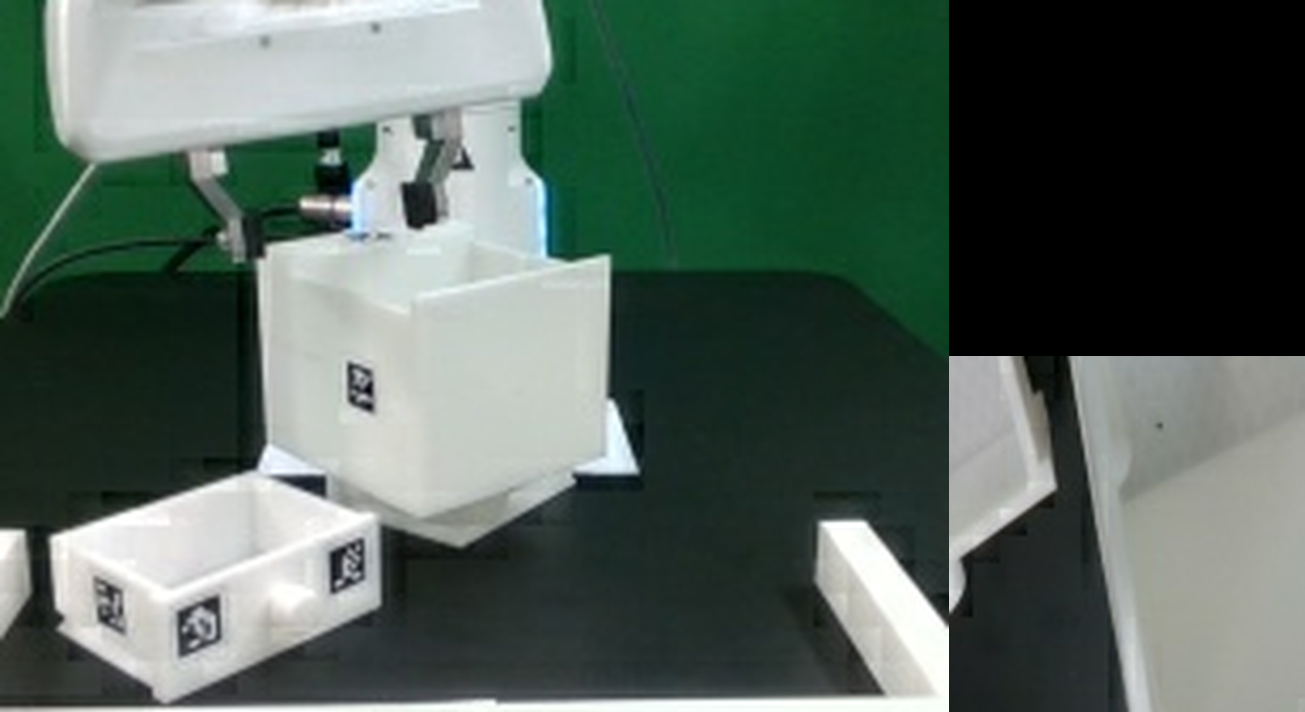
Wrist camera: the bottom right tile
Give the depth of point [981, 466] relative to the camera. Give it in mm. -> Somewhere near 217 millimeters.
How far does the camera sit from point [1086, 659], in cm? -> 26.8 centimeters.
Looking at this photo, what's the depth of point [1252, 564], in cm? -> About 17.1 centimeters.
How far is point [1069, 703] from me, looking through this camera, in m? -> About 0.273 meters.
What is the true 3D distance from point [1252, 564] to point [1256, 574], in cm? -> Looks like 0.3 centimeters.
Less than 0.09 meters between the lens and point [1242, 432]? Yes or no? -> no
